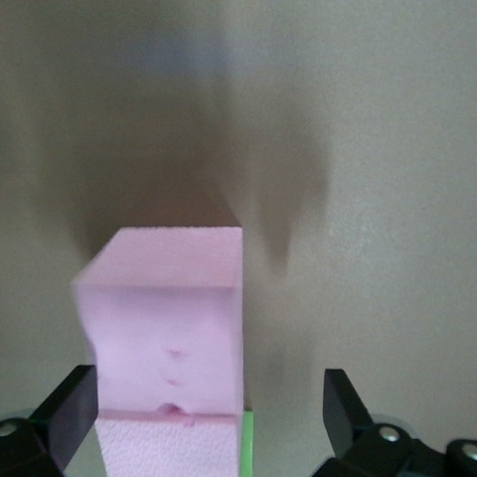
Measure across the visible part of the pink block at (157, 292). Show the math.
Physical span ≈ 7.7 cm
Edges: (157, 228), (158, 409)
Span in pixels = √((158 − 157)² + (409 − 228)²) = 181 px
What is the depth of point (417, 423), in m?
0.23
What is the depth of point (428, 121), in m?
0.16
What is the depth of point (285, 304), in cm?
19.8
